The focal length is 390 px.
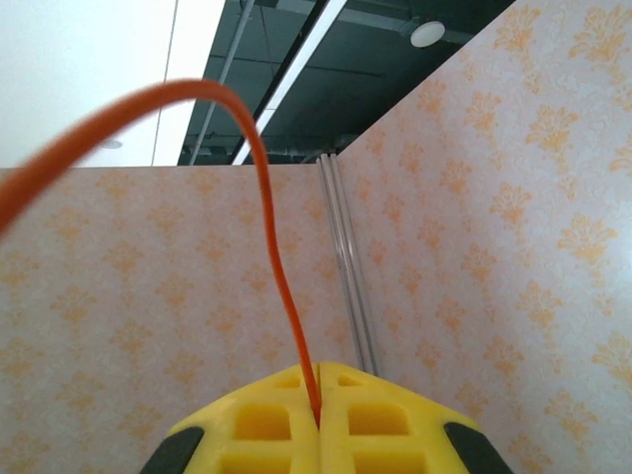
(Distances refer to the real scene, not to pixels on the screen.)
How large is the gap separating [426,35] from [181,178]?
8.539 ft

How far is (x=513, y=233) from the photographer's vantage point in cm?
47.0

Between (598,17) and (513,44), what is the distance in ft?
0.288

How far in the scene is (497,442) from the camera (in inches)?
20.54

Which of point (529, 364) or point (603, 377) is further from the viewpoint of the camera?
point (529, 364)

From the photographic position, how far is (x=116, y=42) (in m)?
1.852

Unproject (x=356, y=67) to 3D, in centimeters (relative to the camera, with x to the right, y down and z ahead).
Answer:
(33.8, -139.9, 318.7)

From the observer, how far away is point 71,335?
0.575 m

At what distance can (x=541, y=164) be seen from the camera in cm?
43.0

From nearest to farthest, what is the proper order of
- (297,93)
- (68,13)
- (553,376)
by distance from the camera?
(553,376), (68,13), (297,93)

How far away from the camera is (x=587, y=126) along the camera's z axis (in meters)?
0.385

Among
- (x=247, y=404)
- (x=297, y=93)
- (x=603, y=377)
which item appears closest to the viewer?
(x=247, y=404)

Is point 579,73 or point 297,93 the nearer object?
point 579,73

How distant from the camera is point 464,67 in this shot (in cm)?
50.5

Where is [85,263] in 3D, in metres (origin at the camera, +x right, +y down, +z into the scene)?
(-0.357, 0.042, 0.604)

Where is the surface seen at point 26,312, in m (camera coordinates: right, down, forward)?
(-0.416, 0.109, 0.561)

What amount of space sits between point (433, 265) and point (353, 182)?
0.247m

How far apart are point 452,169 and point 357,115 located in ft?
11.440

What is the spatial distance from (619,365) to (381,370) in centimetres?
41.4

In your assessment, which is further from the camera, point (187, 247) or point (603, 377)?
point (187, 247)

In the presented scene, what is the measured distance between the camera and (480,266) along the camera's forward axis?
51.9cm

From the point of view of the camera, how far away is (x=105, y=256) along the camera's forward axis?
616mm

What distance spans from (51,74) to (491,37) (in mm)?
2195
